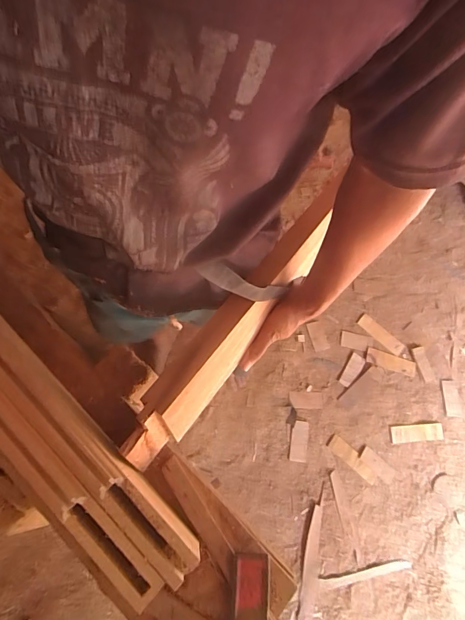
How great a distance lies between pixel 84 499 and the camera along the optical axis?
361 millimetres

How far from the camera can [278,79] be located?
182 millimetres

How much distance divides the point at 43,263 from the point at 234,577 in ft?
3.871

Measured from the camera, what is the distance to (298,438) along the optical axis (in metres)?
1.156

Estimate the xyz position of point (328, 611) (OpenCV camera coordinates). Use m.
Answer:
(0.261, 0.817, 0.987)

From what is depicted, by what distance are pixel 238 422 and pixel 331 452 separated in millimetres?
312

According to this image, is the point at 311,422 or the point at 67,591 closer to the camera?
the point at 67,591

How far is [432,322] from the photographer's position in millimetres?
1369

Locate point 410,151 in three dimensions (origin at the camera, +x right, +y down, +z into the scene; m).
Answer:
(0.128, -0.114, 0.261)

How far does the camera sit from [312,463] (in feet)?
3.755

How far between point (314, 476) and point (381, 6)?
1180 millimetres

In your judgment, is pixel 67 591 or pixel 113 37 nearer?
pixel 113 37

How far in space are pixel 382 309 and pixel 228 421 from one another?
71.6cm

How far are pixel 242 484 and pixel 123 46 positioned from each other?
1.133 meters

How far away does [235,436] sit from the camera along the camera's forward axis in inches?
44.84

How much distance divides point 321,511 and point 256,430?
0.972 feet

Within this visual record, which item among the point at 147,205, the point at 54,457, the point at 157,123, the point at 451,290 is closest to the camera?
the point at 157,123

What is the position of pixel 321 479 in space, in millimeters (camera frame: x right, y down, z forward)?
(277, 524, 1124)

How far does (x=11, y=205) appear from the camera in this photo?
1.307m

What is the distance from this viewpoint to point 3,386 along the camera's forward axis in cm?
38.2

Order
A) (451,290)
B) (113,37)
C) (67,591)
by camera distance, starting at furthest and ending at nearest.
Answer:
(451,290)
(67,591)
(113,37)

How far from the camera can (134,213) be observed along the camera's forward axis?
271mm

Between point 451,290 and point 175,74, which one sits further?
point 451,290
